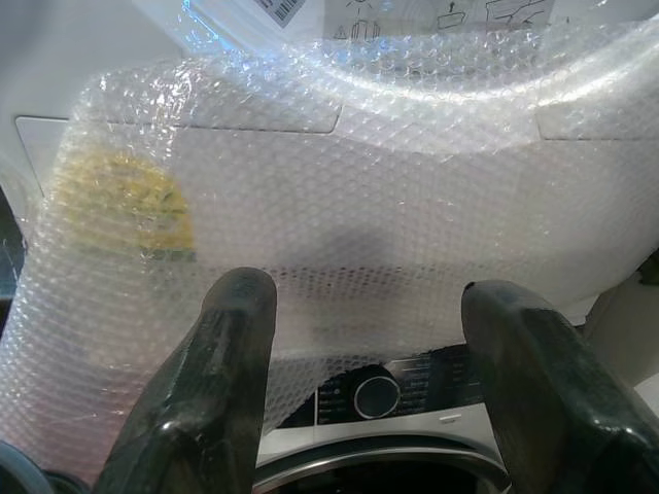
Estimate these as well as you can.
Query: Write the position of the control dial relative to the camera as x, y, z, in meters, using the axes x right, y down, z forward.
Result: (0.046, 0.143, 0.420)
